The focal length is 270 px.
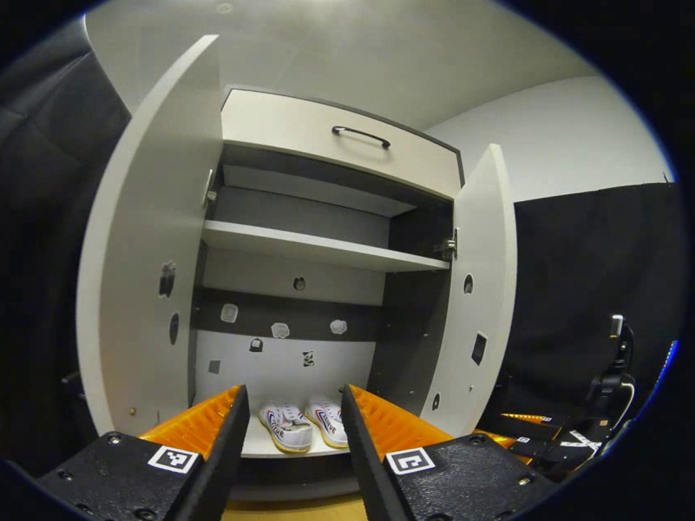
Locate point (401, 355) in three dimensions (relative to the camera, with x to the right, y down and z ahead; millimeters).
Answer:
(138, 253, 584)

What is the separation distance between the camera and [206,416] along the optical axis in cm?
9.0

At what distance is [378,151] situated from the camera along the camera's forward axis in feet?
1.537

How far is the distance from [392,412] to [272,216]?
593mm

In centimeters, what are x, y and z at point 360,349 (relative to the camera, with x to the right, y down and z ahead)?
(4.3, 27.4, 68.6)

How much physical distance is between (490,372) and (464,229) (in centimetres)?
29.7

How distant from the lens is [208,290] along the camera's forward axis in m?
0.544

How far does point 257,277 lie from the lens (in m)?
0.595

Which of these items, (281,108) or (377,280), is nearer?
(281,108)

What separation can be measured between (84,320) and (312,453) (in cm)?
45.4

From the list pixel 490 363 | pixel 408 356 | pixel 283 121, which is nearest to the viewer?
pixel 490 363

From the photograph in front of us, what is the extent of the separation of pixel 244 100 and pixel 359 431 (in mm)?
554

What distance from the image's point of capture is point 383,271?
73.3 centimetres

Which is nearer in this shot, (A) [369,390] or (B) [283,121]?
(B) [283,121]

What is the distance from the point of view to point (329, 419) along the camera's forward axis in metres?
0.440

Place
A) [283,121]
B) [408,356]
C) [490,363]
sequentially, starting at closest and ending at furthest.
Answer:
[490,363]
[283,121]
[408,356]

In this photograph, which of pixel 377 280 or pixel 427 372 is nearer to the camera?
pixel 427 372

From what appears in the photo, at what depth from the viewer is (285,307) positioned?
0.619 meters

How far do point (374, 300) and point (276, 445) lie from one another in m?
0.494

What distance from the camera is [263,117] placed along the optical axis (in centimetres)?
39.2

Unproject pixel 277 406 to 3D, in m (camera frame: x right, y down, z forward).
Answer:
(-0.148, 0.388, 0.510)

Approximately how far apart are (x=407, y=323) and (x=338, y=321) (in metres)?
0.180

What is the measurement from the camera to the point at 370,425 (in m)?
0.102
